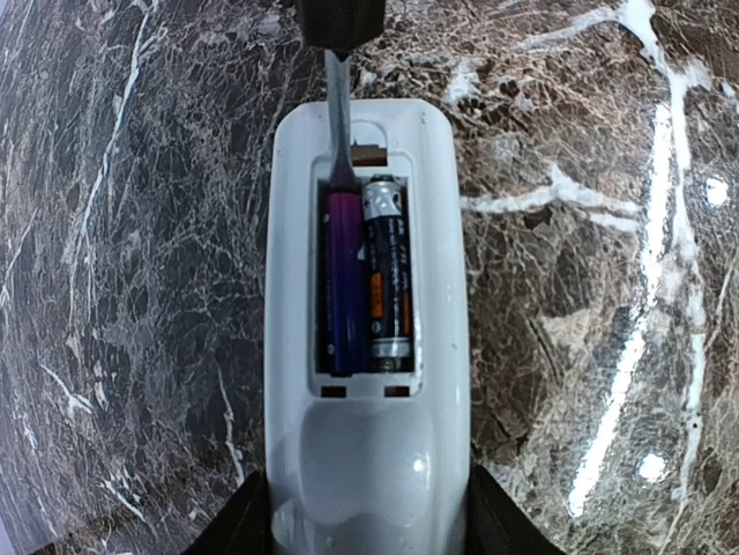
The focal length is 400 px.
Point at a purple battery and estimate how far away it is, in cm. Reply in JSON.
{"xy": [348, 317], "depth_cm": 8.6}
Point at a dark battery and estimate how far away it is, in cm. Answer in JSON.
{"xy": [386, 220], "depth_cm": 8.9}
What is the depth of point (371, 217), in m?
0.09
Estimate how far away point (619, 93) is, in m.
0.09
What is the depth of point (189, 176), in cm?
14.7
